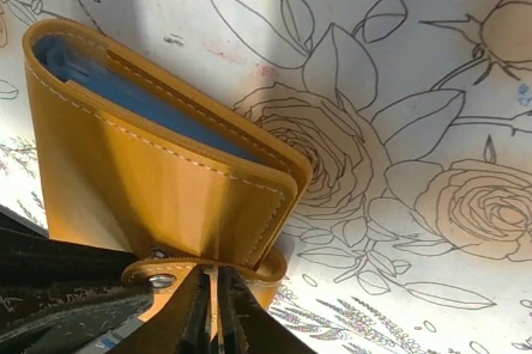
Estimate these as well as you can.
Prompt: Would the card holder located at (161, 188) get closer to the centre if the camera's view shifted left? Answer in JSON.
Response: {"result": "yes"}

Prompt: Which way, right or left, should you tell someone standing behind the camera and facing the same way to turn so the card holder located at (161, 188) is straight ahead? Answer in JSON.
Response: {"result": "left"}

